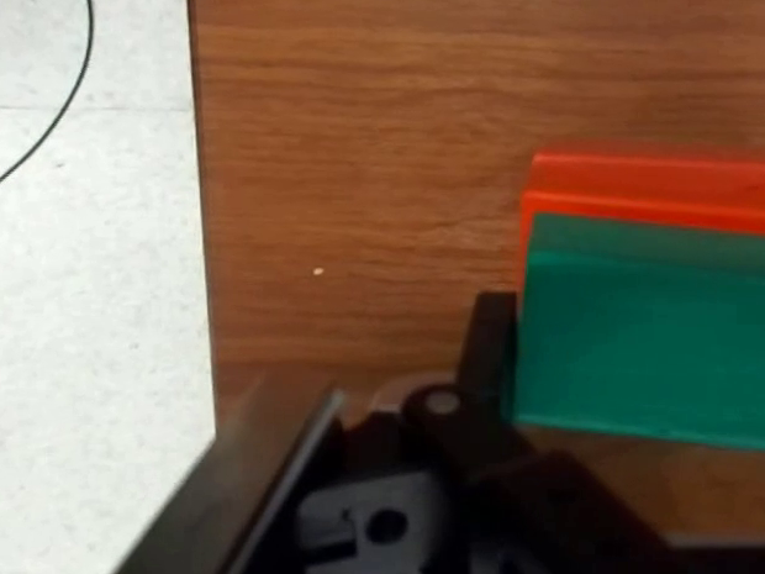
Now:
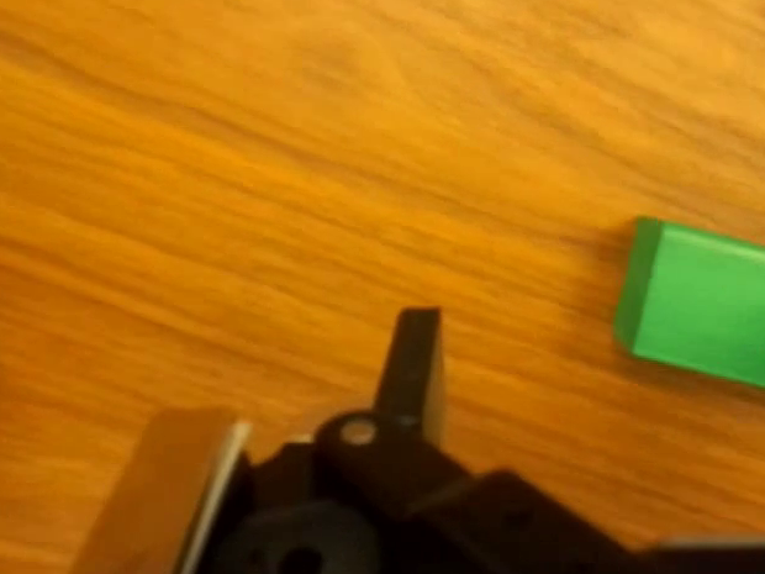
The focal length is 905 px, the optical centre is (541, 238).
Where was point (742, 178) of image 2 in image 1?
out of view
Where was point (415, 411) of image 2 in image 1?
on the gripper
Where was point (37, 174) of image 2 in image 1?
[750, 11]
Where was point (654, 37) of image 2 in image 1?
out of view
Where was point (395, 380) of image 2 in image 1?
on the gripper
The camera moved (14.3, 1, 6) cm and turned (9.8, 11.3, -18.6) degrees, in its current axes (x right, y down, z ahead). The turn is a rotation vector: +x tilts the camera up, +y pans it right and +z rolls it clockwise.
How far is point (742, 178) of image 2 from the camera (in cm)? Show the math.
Match in image 1: out of view, so can't triangulate
Estimated depth ≈ 23.5 cm
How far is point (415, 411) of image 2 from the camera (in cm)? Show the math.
Match in image 1: it moves with the camera, so can't triangulate
Estimated depth ≈ 12.2 cm
